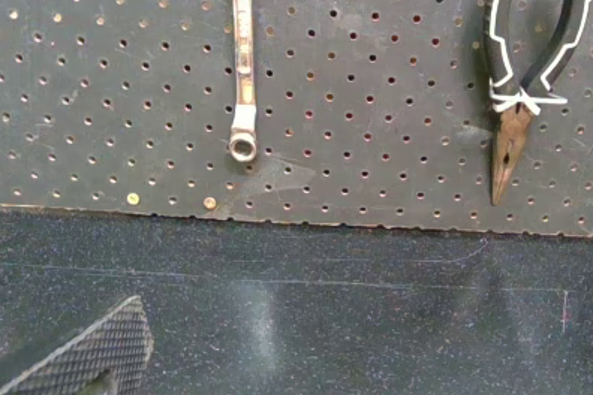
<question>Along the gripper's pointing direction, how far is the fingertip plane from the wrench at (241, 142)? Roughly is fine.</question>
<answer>208 millimetres</answer>
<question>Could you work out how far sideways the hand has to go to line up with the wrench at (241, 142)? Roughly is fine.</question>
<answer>Left: 98 millimetres</answer>
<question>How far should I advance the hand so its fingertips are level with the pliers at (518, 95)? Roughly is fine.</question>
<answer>203 millimetres</answer>
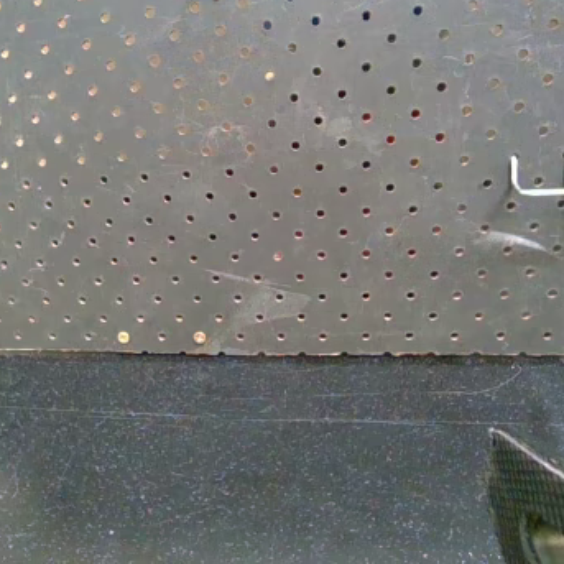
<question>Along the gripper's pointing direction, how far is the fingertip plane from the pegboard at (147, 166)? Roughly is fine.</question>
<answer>237 millimetres</answer>
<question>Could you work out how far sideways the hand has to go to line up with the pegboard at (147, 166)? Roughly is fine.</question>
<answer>Left: 56 millimetres</answer>
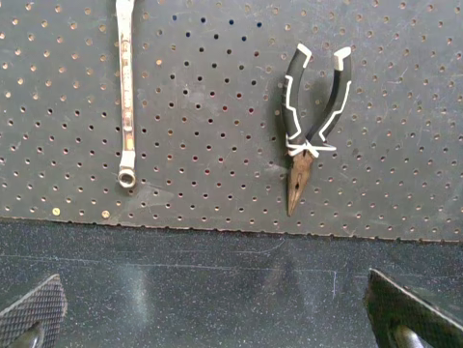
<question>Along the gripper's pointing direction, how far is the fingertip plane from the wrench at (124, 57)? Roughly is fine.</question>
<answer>219 millimetres</answer>
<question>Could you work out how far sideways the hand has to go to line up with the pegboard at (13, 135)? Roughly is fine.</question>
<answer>Left: 204 millimetres</answer>
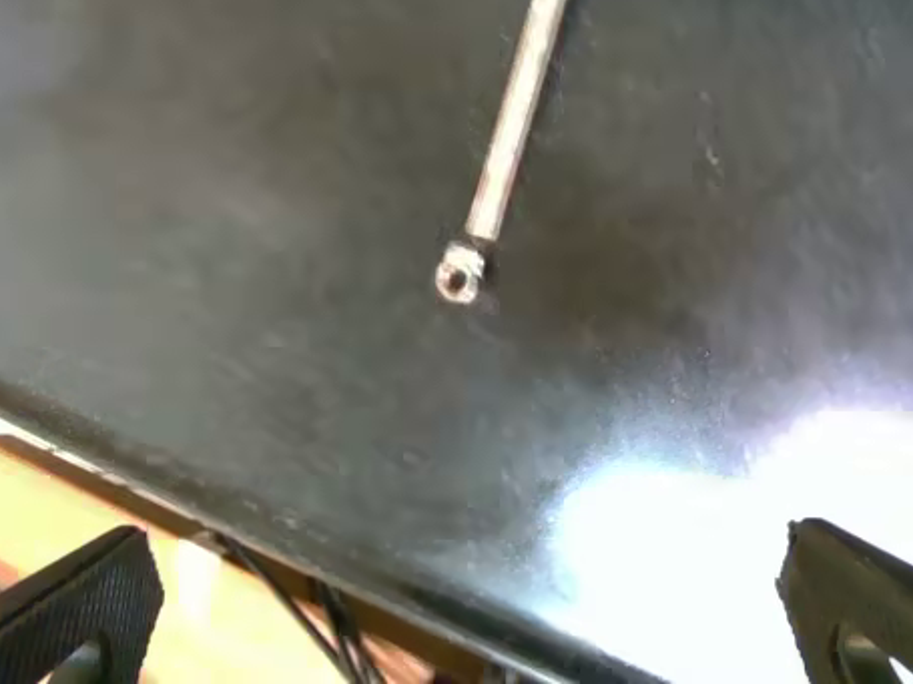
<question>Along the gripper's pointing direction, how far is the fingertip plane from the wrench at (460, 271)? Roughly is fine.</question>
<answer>218 millimetres</answer>
